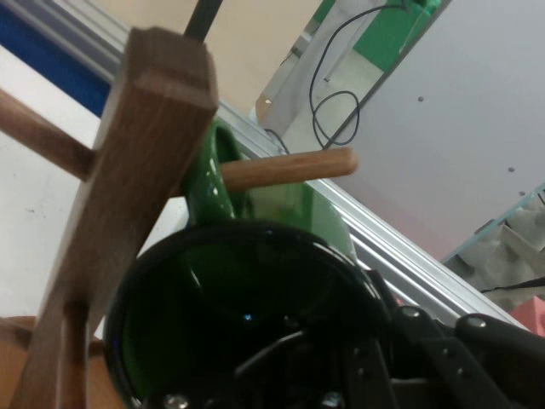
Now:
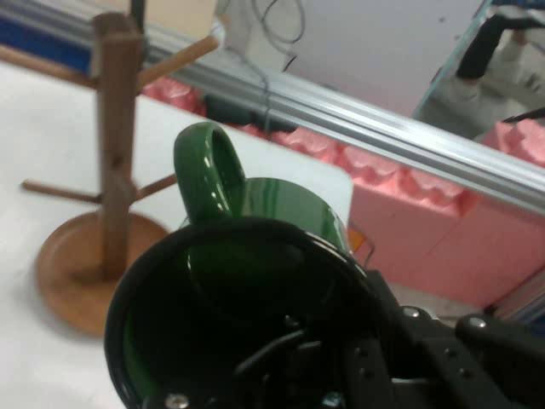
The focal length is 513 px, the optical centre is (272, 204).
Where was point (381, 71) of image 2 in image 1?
[425, 203]
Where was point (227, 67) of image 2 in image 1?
[263, 151]
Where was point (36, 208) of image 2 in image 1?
out of view
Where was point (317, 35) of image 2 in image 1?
[367, 144]
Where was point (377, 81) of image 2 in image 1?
[418, 213]
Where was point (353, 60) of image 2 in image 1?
[399, 182]
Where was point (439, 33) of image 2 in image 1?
[504, 184]
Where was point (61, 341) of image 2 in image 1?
out of view
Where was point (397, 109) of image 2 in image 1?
[430, 249]
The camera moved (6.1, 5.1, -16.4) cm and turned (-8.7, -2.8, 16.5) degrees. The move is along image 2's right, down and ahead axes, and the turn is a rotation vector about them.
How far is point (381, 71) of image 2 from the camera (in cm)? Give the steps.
Same point in image 1: (425, 203)
Lens distortion: small
Without the rotation = (425, 203) rotated by (8.7, 2.8, -16.5) degrees = (437, 76)
Shift in x = 437 - 381 = 56 px
Pixels from centre = 437 - 272 = 165 px
Depth = (focal length * move right - pixels from centre * move ahead) / shift = (513 * 6.1 - 165 * (-16.4)) / 56 = (3129.3 - (-2706)) / 56 = 5835.3 / 56 = 104.2 cm
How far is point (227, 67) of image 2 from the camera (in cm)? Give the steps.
Same point in image 1: (263, 151)
Lens distortion: small
Without the rotation = (263, 151) rotated by (8.7, 2.8, -16.5) degrees = (261, 73)
Shift in x = 261 - 227 = 34 px
Pixels from centre = 261 - 272 = -11 px
Depth = (focal length * move right - pixels from centre * move ahead) / shift = (513 * 6.1 - (-11) * (-16.4)) / 34 = (3129.3 - 180.4) / 34 = 2948.9 / 34 = 86.7 cm
